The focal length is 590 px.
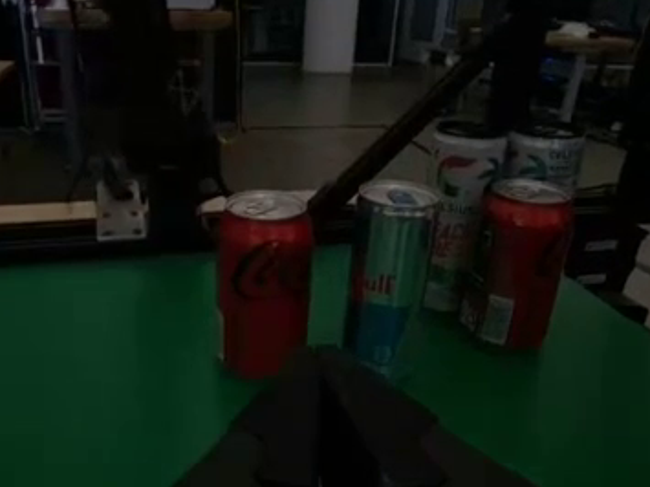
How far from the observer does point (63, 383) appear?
1.272ft

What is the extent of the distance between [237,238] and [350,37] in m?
5.27

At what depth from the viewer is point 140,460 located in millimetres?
331

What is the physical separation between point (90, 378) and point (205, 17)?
2.15 meters

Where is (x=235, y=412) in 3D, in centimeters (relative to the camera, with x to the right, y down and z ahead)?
(-5.9, 11.1, 37.9)

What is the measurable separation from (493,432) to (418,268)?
0.12 m

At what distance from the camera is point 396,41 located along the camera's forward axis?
5573mm

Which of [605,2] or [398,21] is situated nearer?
[605,2]

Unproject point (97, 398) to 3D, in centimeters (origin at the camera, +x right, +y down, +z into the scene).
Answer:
(-15.2, 10.4, 37.8)

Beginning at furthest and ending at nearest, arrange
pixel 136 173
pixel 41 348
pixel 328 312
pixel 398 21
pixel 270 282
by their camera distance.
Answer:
1. pixel 398 21
2. pixel 136 173
3. pixel 328 312
4. pixel 41 348
5. pixel 270 282

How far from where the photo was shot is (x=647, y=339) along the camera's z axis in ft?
1.69

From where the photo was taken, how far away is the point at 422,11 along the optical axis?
5.49 metres

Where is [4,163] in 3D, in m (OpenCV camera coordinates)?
(-1.720, -0.432, 3.020)

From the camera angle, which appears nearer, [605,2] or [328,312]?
[328,312]

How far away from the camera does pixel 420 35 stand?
5.57 metres

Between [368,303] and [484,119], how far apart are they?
1.204ft

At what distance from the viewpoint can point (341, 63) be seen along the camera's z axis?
212.47 inches

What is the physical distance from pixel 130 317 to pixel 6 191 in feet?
8.44

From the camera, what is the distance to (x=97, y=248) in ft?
1.88

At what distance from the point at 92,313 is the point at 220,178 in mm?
212

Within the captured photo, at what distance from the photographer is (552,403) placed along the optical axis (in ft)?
1.39

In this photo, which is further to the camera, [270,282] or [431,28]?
[431,28]

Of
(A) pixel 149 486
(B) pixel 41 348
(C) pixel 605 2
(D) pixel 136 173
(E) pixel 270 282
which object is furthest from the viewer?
(C) pixel 605 2
